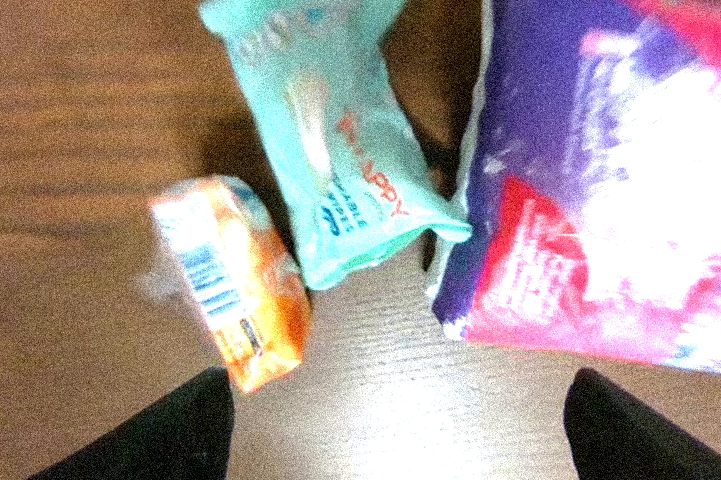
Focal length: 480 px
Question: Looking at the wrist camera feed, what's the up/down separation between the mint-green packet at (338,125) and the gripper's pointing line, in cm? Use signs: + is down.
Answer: -3.1

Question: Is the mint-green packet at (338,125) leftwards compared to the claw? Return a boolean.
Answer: True

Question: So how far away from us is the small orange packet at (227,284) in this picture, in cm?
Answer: 16.5

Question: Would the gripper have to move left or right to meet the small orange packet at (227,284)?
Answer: left

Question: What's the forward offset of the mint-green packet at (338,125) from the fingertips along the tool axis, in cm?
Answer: 9.4

